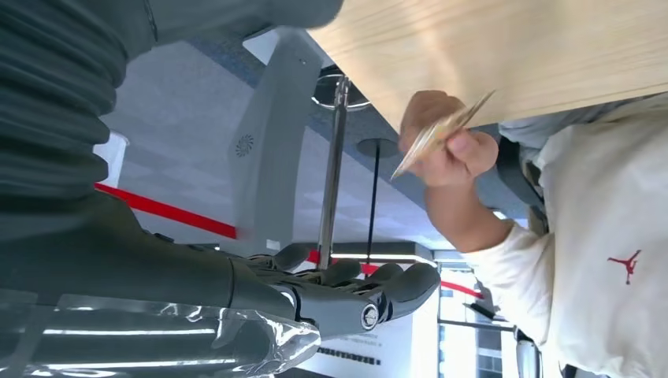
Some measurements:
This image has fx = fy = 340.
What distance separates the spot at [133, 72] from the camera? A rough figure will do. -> 182 cm
